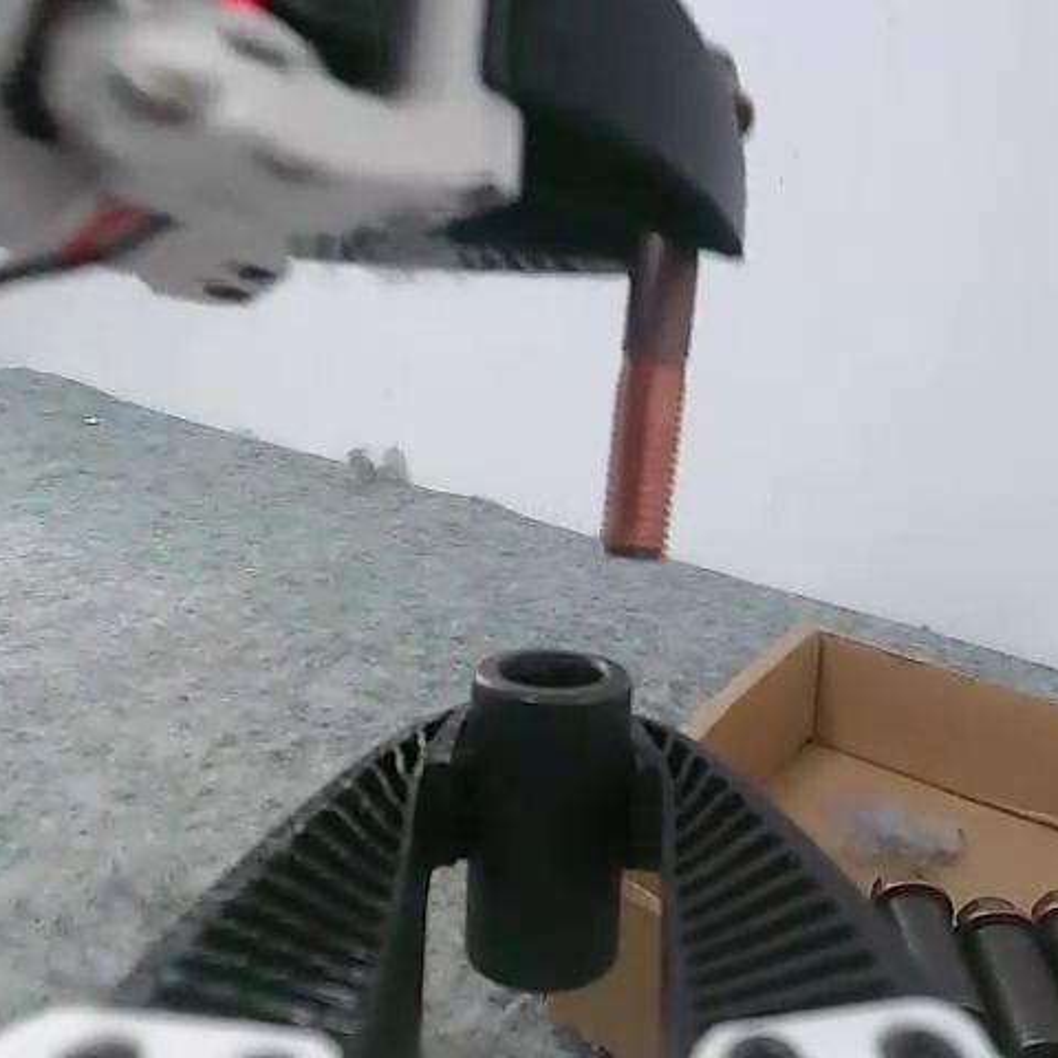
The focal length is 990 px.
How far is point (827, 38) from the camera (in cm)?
40.3
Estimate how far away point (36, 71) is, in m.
0.062
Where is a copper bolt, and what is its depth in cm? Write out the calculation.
Location: (651, 386)
Endpoints: (633, 556), (667, 242)
Apparent size = √((667 − 633)² + (556 − 242)²) = 316 px
Actual size ≈ 4.0 cm
Depth = focal length × actual size ÷ apparent size = 990 × 4.0 ÷ 316 = 12.5 cm
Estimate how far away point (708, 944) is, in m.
0.082
